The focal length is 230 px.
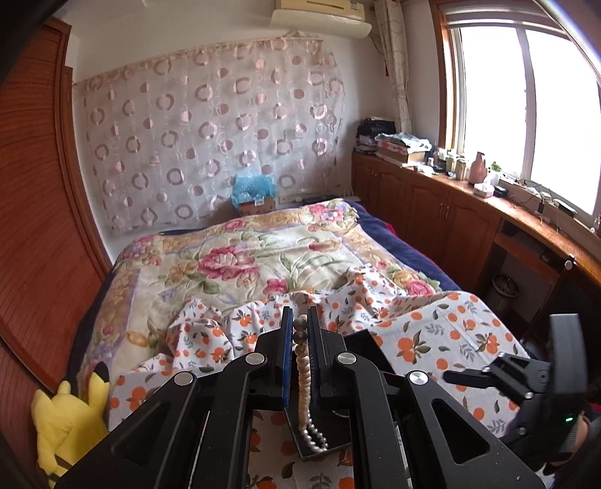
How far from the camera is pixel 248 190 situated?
185.4 centimetres

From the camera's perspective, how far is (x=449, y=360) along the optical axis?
0.886ft

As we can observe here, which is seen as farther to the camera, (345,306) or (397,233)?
(397,233)

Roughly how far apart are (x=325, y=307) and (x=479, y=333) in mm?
459

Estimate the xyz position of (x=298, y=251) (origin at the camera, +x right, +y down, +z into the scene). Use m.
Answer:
(-0.010, -0.021, 1.045)

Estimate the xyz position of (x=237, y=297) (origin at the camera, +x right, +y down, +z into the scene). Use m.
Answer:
(-0.225, 0.148, 0.803)

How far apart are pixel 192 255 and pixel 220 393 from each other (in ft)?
3.695

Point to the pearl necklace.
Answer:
[303,380]

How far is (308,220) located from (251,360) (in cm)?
124.6

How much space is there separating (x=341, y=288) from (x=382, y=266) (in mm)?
312

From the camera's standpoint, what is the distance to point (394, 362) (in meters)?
0.285

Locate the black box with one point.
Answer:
(331,446)

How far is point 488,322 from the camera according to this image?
311 millimetres

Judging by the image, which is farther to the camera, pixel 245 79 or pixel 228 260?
pixel 245 79

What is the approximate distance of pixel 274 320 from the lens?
0.698m

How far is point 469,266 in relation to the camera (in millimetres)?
1144

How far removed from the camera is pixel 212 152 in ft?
5.358

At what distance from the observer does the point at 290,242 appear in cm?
111.3
